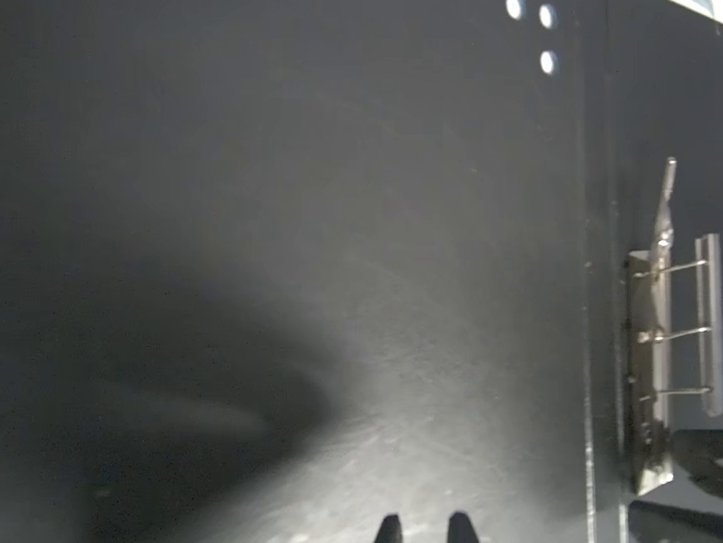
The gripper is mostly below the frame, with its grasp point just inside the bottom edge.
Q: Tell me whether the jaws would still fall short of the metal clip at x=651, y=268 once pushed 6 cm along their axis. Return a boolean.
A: true
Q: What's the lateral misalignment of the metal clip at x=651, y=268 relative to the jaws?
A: 3.9 in right
